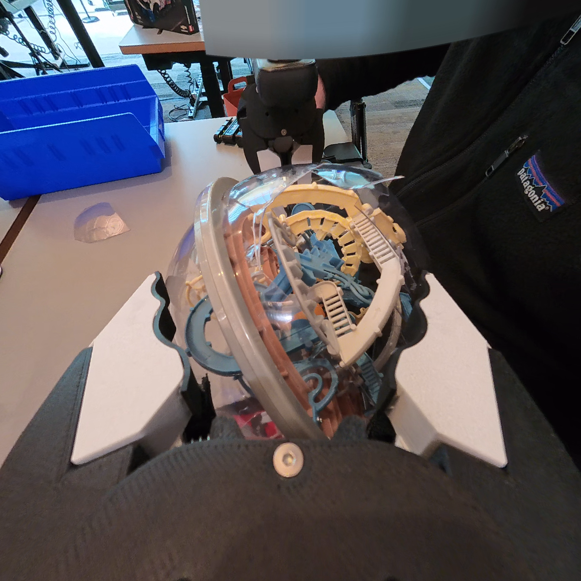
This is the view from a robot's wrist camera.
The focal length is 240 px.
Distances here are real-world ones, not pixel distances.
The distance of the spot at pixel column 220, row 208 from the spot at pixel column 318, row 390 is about 9.3 cm.
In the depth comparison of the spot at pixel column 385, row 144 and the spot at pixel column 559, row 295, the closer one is the spot at pixel column 559, row 295.
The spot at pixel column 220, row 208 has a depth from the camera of 11.6 cm.
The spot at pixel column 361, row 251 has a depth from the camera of 14.2 cm.
